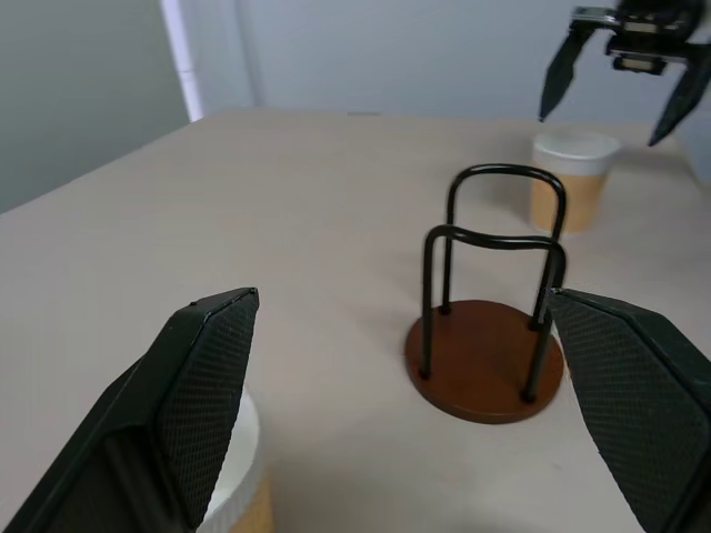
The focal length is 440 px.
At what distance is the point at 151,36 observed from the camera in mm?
834

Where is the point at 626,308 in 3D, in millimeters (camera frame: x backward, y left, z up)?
(-79, -50, -7)

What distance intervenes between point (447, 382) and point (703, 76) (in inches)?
10.37

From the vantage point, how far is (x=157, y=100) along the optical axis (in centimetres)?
86.1

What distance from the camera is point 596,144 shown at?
374 millimetres

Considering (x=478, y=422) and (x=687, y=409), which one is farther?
(x=478, y=422)

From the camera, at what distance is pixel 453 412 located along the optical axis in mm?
247

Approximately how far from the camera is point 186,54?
88.5 centimetres

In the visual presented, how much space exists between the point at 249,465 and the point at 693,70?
1.178 ft

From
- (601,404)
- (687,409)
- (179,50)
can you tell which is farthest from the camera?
(179,50)

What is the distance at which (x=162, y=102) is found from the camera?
0.873 metres

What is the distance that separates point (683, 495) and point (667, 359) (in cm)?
1.9

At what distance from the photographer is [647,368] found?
6.9 centimetres

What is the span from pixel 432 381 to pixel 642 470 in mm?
192

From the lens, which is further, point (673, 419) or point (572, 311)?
point (572, 311)

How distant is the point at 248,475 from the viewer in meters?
0.152

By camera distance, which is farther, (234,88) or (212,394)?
(234,88)

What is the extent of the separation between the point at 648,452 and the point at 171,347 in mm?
78

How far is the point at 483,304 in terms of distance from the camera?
0.309 m

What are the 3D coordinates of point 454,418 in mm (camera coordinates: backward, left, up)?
(-250, -57, -86)

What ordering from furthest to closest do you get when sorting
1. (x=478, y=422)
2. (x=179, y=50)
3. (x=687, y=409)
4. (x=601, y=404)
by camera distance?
(x=179, y=50)
(x=478, y=422)
(x=601, y=404)
(x=687, y=409)

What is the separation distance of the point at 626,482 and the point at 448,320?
22.7 centimetres

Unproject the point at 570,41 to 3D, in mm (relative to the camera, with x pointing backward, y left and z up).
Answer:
(-324, -162, 170)
